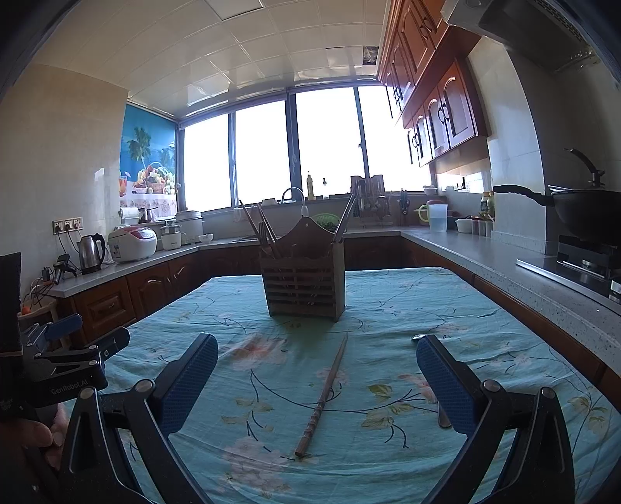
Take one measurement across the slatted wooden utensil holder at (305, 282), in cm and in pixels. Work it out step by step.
Actual size ≈ 18.9 cm
Edge pixels: (300, 219), (303, 315)
Size in pixels = √((303 − 300)² + (315 − 219)²) = 96 px
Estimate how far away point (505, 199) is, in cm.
70.9
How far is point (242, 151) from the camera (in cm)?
216.9
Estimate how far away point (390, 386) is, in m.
0.234
